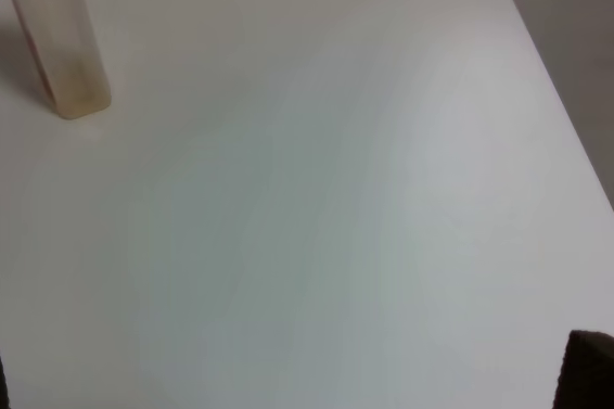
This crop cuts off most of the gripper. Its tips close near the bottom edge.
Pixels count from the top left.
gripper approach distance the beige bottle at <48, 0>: 13.1 in
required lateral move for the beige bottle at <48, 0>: left
